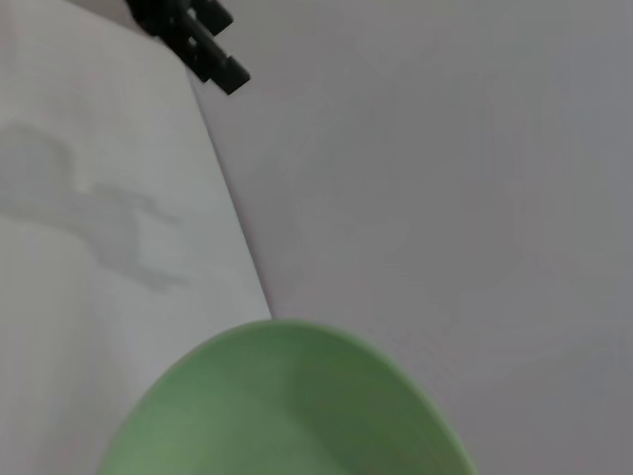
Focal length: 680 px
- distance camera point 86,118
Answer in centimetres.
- 54.3 centimetres
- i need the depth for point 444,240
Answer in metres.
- 0.521 metres
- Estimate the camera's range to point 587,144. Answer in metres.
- 0.460 metres
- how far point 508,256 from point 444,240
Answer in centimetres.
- 5.2 centimetres
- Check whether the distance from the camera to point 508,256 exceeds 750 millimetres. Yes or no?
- no
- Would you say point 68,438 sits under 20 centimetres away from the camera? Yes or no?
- no
